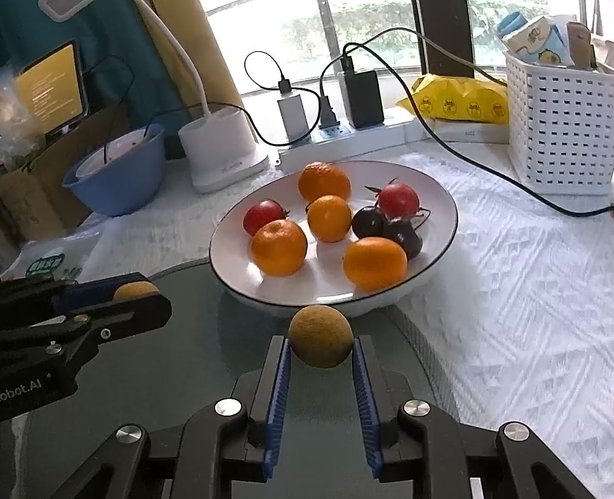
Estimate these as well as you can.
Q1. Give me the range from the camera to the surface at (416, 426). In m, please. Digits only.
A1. 0.068

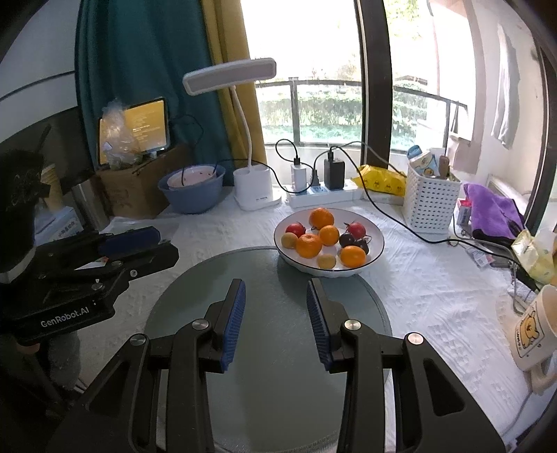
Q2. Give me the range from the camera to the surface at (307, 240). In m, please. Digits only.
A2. 0.308

